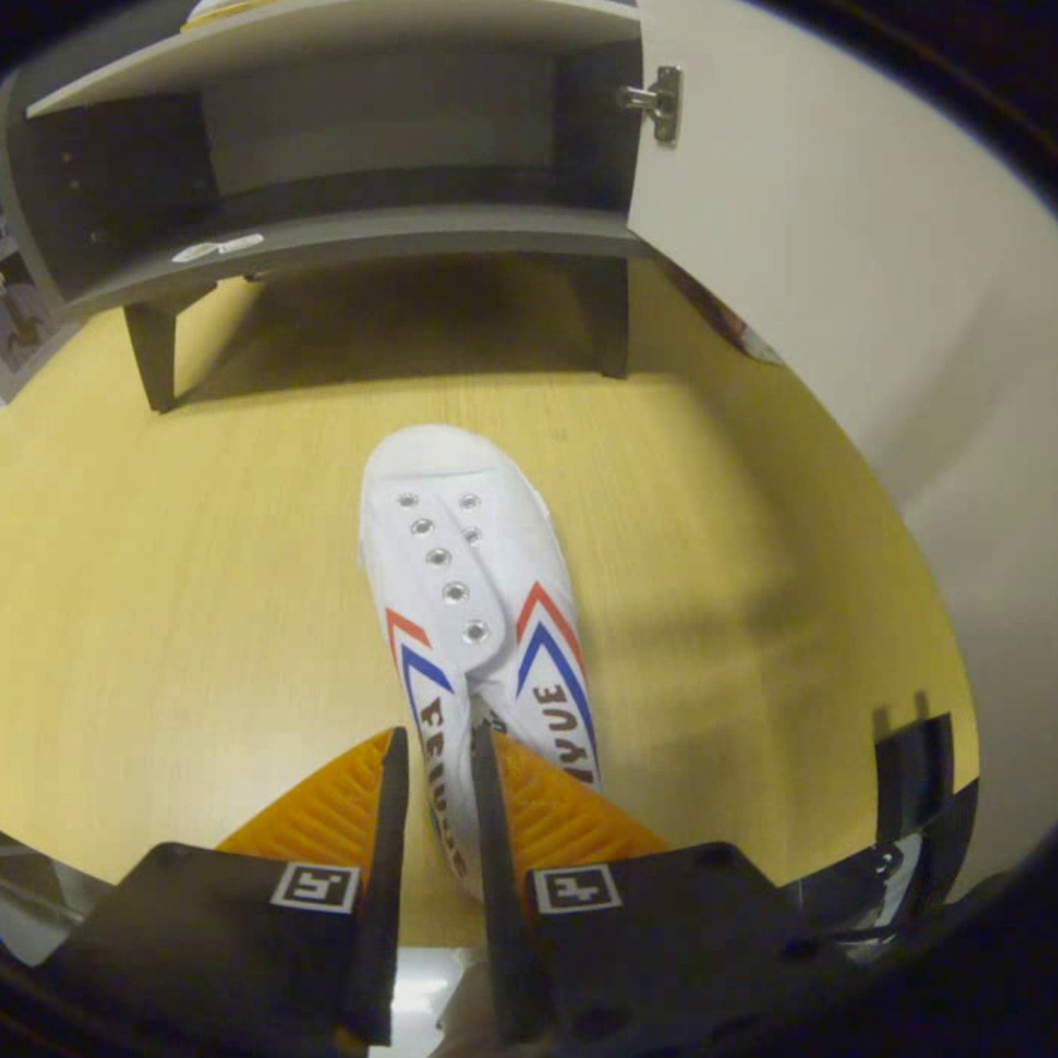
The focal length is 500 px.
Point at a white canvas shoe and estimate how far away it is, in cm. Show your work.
Position in the image: (463, 562)
Edge pixels: (399, 673), (575, 628)
Span in pixels = √((575 − 399)² + (673 − 628)²) = 182 px
True span ≈ 6.4 cm
Distance from the camera = focal length × true span / span in pixels = 500 × 6.4 / 182 = 17.6 cm
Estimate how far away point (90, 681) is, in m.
0.203
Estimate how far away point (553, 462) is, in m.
0.265
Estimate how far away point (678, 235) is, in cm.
15.5
